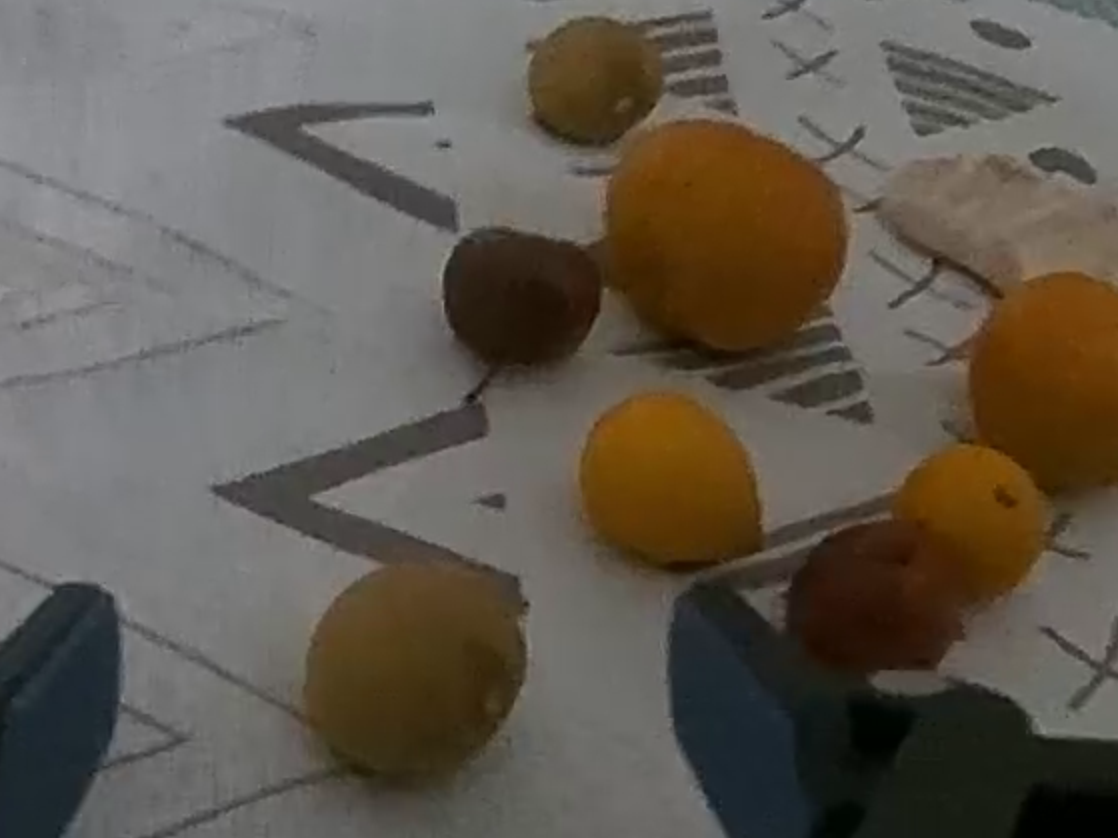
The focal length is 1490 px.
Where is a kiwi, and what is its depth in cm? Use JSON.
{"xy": [413, 673], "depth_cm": 17.2}
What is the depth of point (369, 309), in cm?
24.9
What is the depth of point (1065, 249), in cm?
28.6
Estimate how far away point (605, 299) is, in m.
0.266
